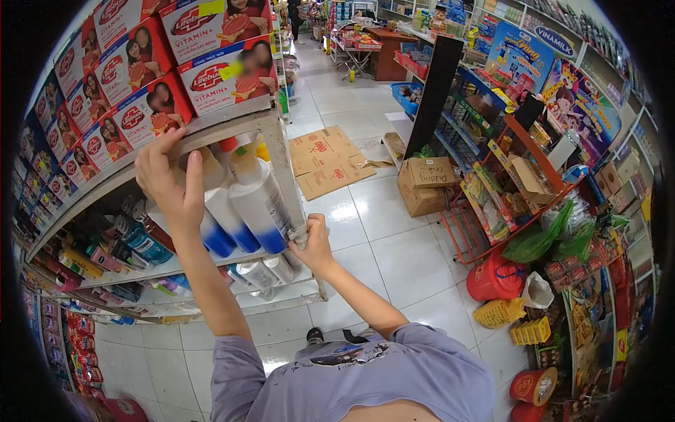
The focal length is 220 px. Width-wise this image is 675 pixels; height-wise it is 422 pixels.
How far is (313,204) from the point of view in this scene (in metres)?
1.554

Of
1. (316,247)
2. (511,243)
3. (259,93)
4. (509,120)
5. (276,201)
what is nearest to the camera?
(259,93)

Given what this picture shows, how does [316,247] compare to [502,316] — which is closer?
[316,247]

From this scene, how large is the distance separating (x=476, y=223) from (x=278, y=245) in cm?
157.6

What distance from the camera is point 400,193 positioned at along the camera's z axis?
1.619 meters

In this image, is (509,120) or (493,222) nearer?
(509,120)

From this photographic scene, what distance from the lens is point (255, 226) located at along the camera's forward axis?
0.330 meters

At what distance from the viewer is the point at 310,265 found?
0.371 m

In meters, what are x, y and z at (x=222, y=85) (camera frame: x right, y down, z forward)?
(-0.109, -0.119, 0.149)

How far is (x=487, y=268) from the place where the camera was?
3.417ft

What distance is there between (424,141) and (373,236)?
0.797 meters

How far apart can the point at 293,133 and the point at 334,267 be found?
6.129ft

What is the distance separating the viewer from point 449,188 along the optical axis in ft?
4.460

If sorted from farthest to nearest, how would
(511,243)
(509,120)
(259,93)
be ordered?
(511,243)
(509,120)
(259,93)

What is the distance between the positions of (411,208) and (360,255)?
1.664 ft

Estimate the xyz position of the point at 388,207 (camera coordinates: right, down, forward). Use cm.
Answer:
(35.9, -5.1, 158.7)

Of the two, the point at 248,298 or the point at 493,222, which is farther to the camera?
the point at 493,222

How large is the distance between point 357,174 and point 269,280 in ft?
4.123

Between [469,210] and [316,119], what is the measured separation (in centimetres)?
168.9

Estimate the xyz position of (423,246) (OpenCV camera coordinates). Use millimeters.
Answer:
(583, 225, 1423)

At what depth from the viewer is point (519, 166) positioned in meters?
0.672

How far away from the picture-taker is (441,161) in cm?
133.2

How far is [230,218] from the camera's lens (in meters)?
0.314
